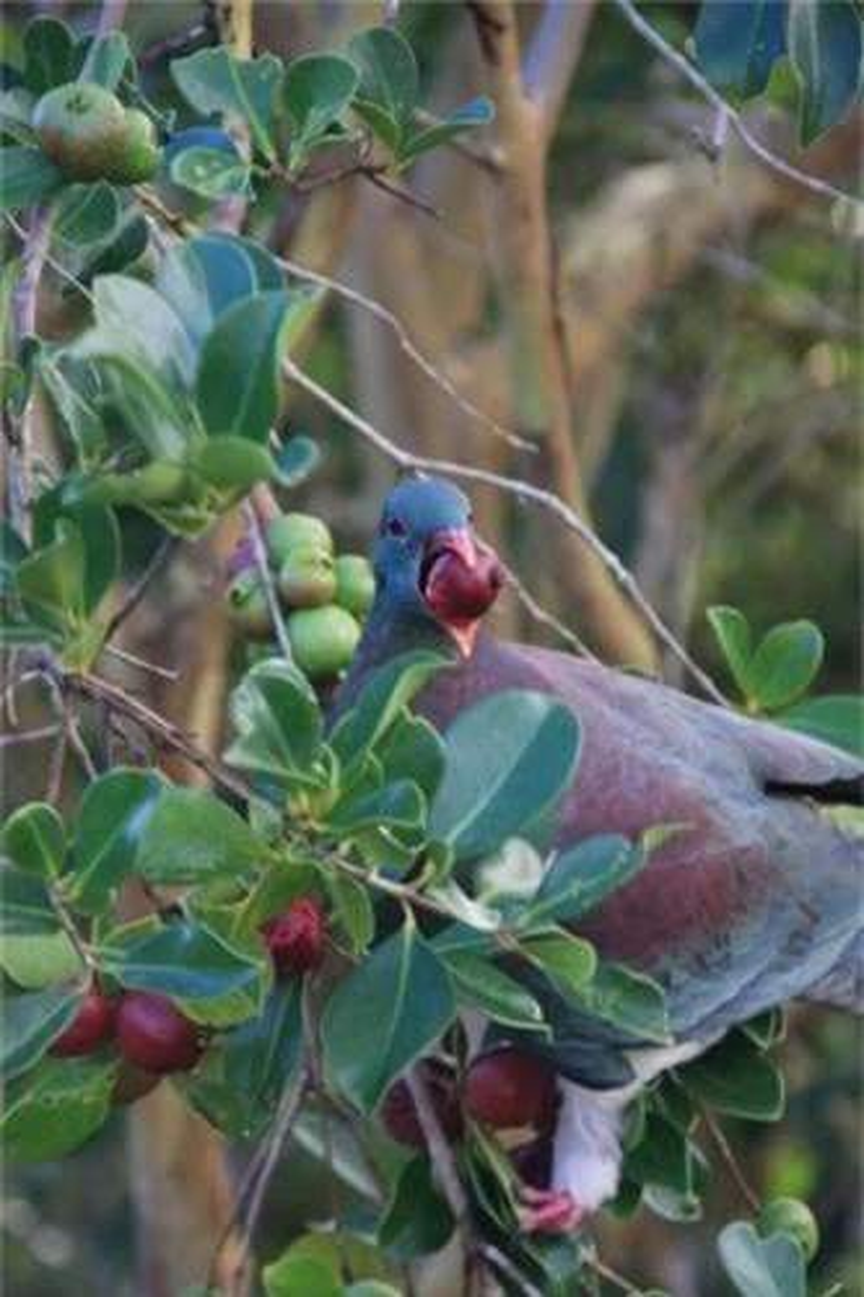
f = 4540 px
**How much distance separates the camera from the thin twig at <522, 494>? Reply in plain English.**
The distance from the camera to the thin twig at <522, 494> is 1.373 m.

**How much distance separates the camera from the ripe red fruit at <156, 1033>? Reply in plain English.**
The distance from the camera to the ripe red fruit at <156, 1033> is 1.232 m.

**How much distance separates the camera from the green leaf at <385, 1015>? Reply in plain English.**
The distance from the camera to the green leaf at <385, 1015> is 1.156 m.

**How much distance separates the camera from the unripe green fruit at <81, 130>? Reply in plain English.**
The distance from the camera to the unripe green fruit at <81, 130> is 1.190 m.

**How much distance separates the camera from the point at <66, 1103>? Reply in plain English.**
The distance from the camera to the point at <66, 1103> is 1.244 m.

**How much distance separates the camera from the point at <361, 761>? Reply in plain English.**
The distance from the camera to the point at <361, 761> is 1.118 m.

